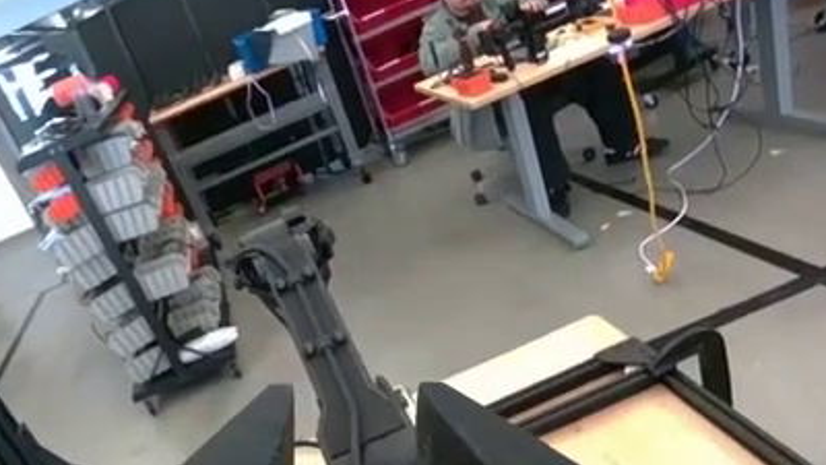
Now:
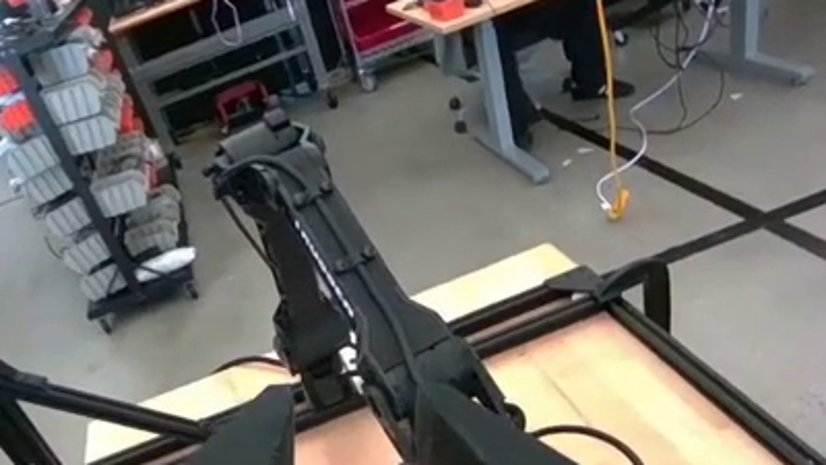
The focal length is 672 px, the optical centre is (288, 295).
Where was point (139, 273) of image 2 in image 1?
[183, 355]
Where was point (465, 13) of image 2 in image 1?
[492, 88]
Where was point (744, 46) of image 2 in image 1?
[779, 102]
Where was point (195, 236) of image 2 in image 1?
[236, 315]
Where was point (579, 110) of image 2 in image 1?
[613, 174]
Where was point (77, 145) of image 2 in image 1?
[121, 233]
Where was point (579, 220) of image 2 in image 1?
[623, 284]
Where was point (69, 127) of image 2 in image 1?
[113, 215]
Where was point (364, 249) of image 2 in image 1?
moved
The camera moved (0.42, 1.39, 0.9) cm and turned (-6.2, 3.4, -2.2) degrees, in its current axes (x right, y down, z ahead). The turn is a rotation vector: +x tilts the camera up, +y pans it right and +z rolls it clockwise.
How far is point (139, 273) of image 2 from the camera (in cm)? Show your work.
Match in image 1: (183, 355)
Lens distortion: small
Without the rotation = (183, 355) rotated by (6.2, -3.4, 2.2) degrees = (141, 278)
Parallax in y = 278 - 273 = 5 px, too small to triangulate
Estimated depth ≈ 288.0 cm
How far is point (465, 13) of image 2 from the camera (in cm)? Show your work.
Match in image 1: (492, 88)
Lens distortion: small
Without the rotation = (492, 88) rotated by (6.2, -3.4, 2.2) degrees = (466, 17)
Parallax in y = 17 - 13 = 4 px, too small to triangulate
Estimated depth ≈ 246.4 cm
